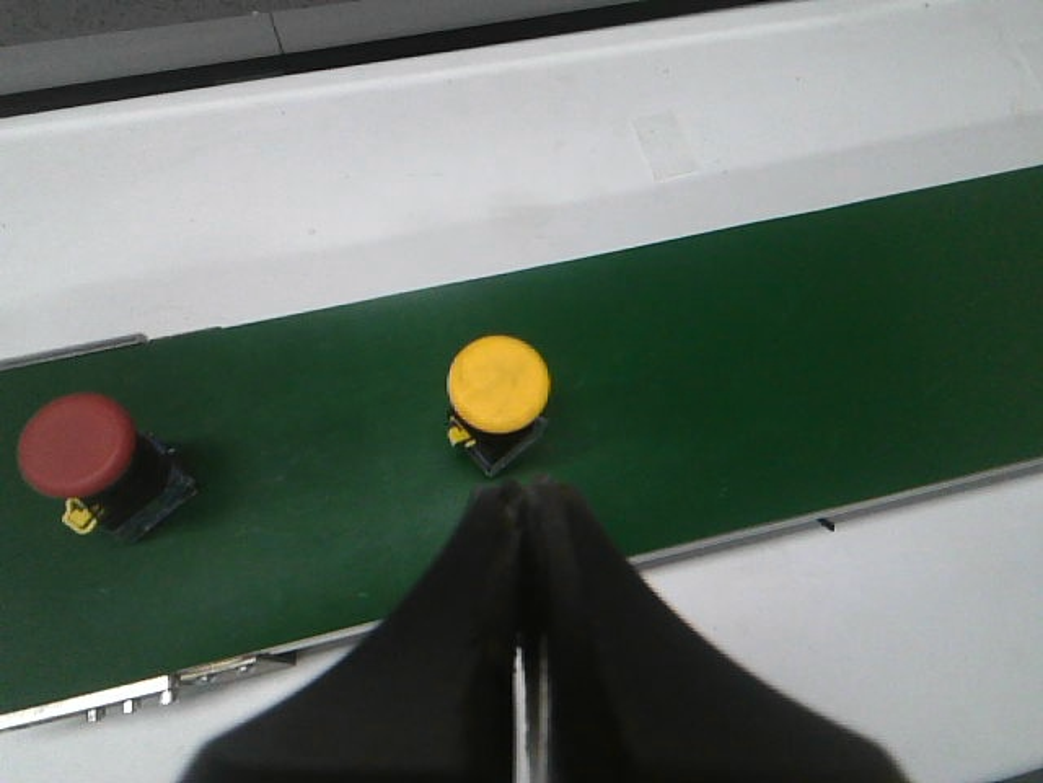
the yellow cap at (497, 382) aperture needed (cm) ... 3.8
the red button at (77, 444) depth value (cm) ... 27.4
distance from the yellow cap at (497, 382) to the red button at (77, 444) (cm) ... 14.5
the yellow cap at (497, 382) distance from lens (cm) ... 29.1
